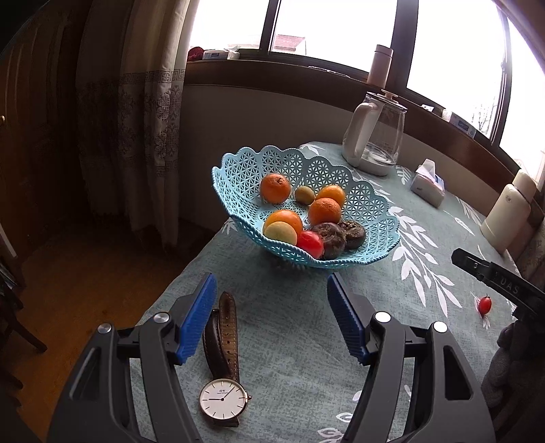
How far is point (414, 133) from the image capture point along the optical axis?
539 millimetres

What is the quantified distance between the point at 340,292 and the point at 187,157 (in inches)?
39.02

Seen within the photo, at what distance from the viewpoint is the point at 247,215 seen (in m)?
0.240

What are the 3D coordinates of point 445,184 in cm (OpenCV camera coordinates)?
(64.7, -14.5, 56.2)

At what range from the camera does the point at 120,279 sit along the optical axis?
86.0 cm

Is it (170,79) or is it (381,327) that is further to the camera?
(170,79)

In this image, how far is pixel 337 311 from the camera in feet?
0.317

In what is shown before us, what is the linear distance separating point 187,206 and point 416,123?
112.7 centimetres

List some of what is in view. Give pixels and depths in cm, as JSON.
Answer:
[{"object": "table", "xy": [290, 340], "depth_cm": 14.5}]

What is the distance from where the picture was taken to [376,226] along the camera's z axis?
23.6 centimetres

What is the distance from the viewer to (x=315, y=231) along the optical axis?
216mm

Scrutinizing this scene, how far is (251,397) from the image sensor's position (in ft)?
0.316

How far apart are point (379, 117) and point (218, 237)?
0.437 meters

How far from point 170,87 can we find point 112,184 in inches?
31.07

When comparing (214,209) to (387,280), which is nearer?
(387,280)

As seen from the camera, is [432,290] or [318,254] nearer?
[318,254]

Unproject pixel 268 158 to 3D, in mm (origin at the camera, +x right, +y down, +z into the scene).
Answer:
(-2, -95, 295)

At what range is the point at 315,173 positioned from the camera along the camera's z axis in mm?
312
